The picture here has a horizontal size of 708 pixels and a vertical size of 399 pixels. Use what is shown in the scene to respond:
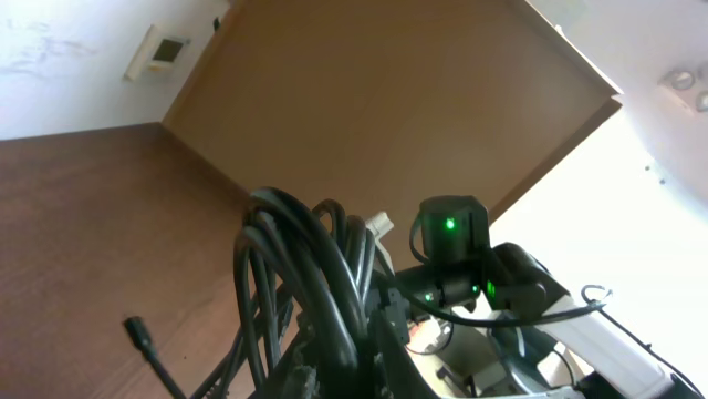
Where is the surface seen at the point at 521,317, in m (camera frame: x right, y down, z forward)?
(0.177, 0.124, 0.378)

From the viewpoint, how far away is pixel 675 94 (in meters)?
2.20

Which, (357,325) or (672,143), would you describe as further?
(672,143)

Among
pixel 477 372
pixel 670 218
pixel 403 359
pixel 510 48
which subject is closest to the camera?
pixel 403 359

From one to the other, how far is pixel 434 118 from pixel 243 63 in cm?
51.2

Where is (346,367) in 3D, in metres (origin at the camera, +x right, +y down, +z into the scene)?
(-0.002, 0.033, 0.072)

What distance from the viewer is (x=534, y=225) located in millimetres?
2492

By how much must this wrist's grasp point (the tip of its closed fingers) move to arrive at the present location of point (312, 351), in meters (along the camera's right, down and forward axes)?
(-0.007, -0.004, -0.025)

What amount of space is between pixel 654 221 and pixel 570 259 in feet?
1.94

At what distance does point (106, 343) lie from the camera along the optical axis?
1.455ft

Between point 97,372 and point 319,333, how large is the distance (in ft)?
1.57

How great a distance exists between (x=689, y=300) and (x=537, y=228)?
1.20m

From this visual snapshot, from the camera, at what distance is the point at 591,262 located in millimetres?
2513

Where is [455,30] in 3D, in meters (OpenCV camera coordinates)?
(0.241, -0.406, 0.855)

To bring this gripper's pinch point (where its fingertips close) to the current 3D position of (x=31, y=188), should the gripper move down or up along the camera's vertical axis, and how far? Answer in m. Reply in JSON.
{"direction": "up", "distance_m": 0.051}

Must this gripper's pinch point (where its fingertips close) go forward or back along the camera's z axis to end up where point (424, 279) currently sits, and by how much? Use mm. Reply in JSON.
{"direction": "forward", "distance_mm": 296}

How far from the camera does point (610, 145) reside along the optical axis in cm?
233.6

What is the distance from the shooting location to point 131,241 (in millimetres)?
595

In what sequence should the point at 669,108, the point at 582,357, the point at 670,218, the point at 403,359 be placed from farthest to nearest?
the point at 670,218, the point at 669,108, the point at 582,357, the point at 403,359

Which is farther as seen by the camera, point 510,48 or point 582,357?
point 510,48

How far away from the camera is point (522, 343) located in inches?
97.54

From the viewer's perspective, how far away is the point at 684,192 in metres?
2.35

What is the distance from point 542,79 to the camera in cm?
86.1

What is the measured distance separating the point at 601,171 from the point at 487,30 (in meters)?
2.04

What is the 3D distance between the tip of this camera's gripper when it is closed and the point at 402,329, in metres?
0.27

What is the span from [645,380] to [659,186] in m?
2.61

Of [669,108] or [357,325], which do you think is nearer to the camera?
[357,325]
